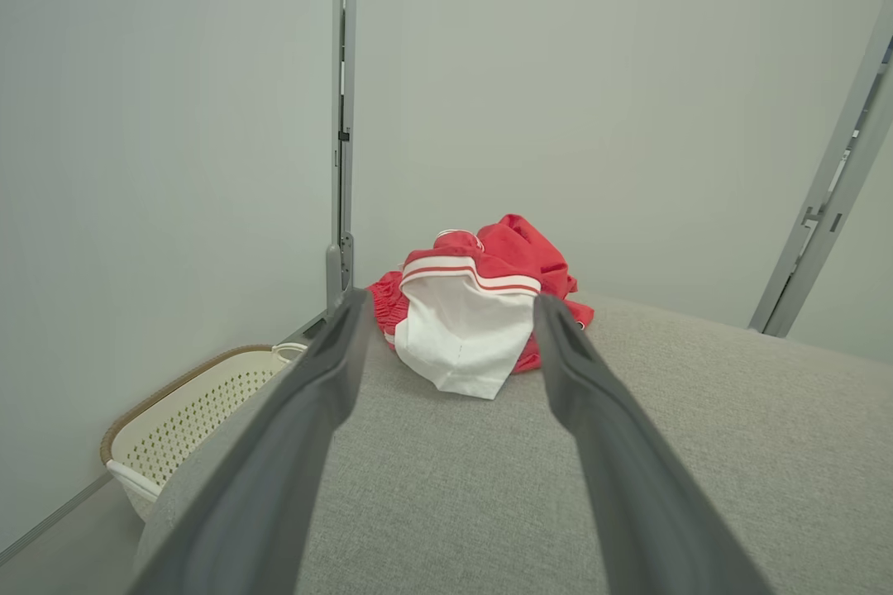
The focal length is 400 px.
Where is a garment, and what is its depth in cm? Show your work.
Position in the image: (452, 302)
Edge pixels: (435, 242), (525, 370)
Size in the image = √((525 - 435)² + (370 - 242)²) = 156 px
True size ≈ 14.2 cm
Distance from the camera = focal length · true size / size in the image = 400 · 14.2 / 156 = 36.4 cm
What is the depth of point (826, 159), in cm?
68.5
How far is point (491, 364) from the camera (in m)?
0.328
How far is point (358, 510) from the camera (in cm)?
25.2
